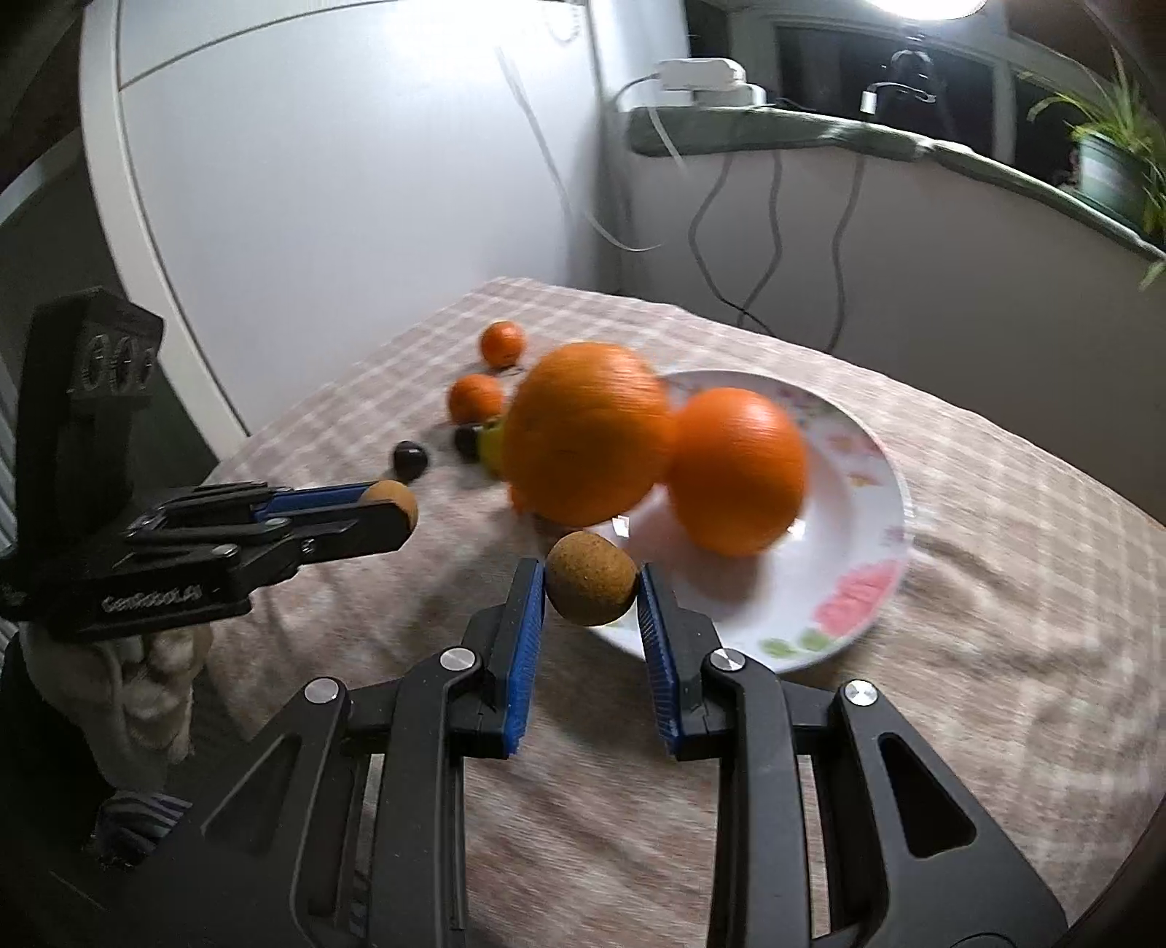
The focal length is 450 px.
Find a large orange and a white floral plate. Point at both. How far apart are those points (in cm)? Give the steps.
Large orange: at (589, 436), depth: about 15.0 cm
White floral plate: at (795, 604), depth: about 16.3 cm
Difference across the image: about 10.8 cm
Depth difference = 16.3 - 15.0 = 1.3 cm
Distance = sqrt(difference across the image^2 + depth difference^2) = sqrt(10.8^2 + 1.3^2) = 10.9 cm
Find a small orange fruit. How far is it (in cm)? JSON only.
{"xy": [475, 396], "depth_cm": 28.2}
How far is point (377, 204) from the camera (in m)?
0.383
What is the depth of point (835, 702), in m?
0.064
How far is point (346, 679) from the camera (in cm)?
17.0
